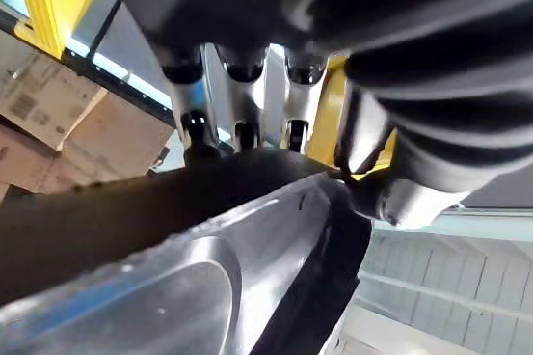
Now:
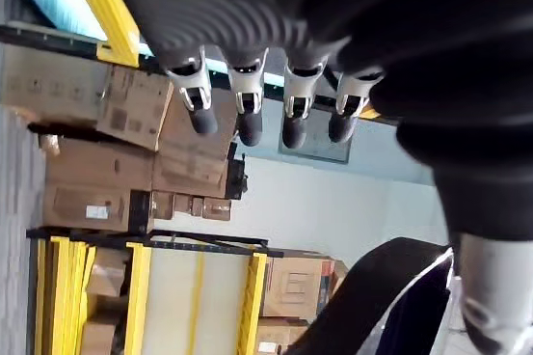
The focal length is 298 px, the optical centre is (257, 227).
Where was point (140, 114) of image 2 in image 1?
[52, 108]
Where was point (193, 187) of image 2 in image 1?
hidden
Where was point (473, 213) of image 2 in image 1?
moved
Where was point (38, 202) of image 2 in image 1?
out of view
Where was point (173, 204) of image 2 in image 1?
hidden
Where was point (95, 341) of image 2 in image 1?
out of view
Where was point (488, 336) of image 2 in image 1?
moved
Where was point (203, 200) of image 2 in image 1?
hidden
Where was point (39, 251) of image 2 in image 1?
out of view
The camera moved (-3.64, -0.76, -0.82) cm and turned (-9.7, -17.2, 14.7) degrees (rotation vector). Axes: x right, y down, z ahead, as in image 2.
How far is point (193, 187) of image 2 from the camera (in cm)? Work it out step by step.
In image 1: hidden, so can't triangulate
Estimated depth ≈ 174.8 cm
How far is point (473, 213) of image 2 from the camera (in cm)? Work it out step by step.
In image 1: it moved, so can't triangulate
Estimated depth ≈ 10.2 cm
